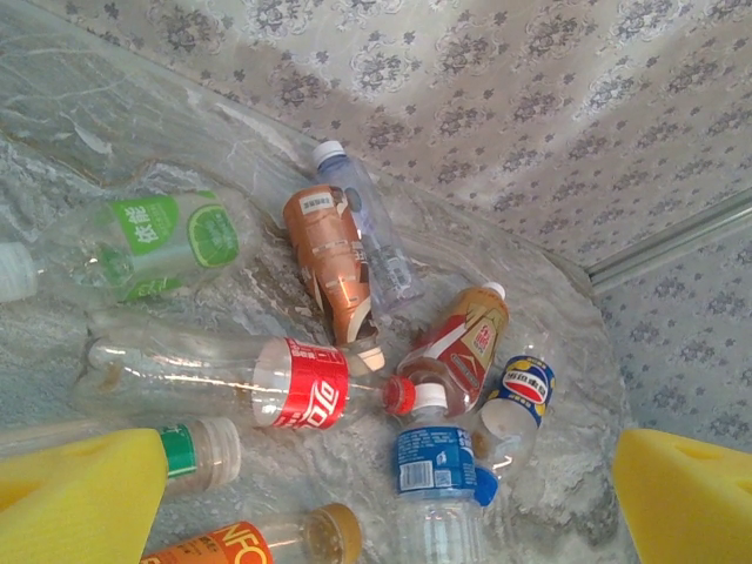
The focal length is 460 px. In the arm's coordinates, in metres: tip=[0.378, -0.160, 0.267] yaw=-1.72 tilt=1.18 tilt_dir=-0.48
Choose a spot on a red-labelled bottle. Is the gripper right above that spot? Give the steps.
Red-labelled bottle: pixel (300, 382)
Where the gripper would land: (110, 550)
Error right in the image ≈ 0.072 m
Error up in the image ≈ 0.098 m
Image right, in the arm's axes = (cos(yaw), sin(yaw)) = (cos(-1.72), sin(-1.72)) = (-0.149, -0.989)
Image up, in the arm's axes = (-sin(yaw), cos(yaw)) = (0.989, -0.149)
Move = error right · image right + error up · image up = 0.072 · (-0.149, -0.989) + 0.098 · (0.989, -0.149) = (0.086, -0.086) m
Goal = tip + move = (0.378, -0.160) + (0.086, -0.086) = (0.464, -0.246) m
Distance to move = √(0.086² + (-0.086)²) = 0.122 m
Lined up (within 0.02 m)? 0.122 ≥ 0.02, so no
